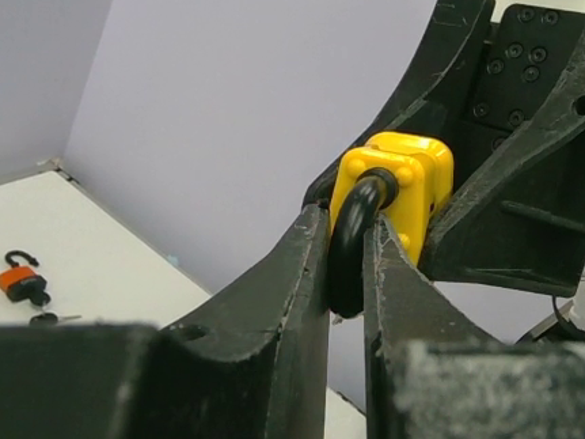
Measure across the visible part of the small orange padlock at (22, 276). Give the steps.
Physical size ≈ 5.7 cm
Opposite edges: (0, 273), (46, 281)
Size in pixels = √((46 - 0)² + (281 - 273)²) = 47 px
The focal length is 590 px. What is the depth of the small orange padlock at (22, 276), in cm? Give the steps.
Distance = focal length · physical size / size in pixels = 590 · 5.7 / 47 = 71.6 cm
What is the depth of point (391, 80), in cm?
80.2
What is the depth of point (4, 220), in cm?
84.4
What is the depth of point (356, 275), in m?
0.128
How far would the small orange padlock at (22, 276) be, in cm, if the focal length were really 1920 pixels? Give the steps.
Distance = focal length · physical size / size in pixels = 1920 · 5.7 / 47 = 232.9 cm
